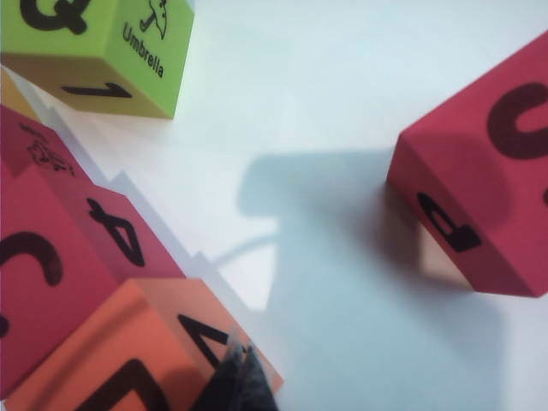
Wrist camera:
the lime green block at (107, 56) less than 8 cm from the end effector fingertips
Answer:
no
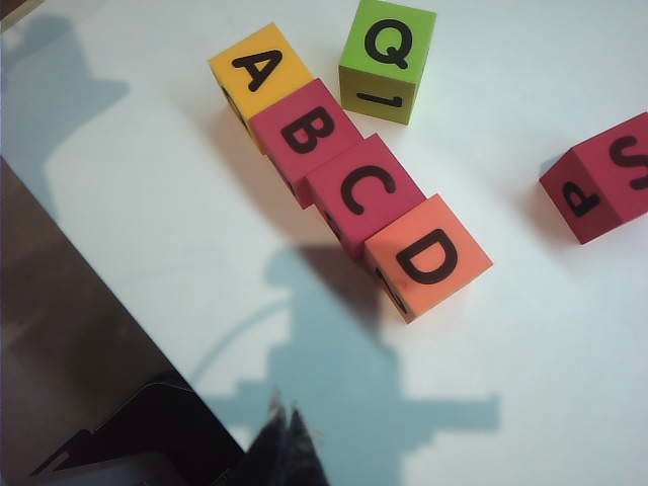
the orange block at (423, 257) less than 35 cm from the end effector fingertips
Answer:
yes
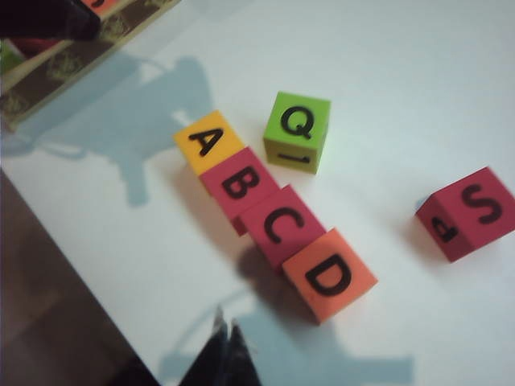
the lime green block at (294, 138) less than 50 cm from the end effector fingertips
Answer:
yes
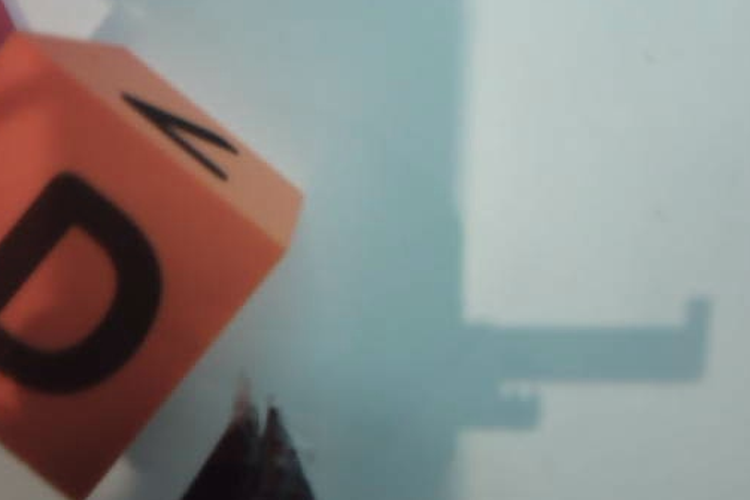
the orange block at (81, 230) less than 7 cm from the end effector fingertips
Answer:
yes
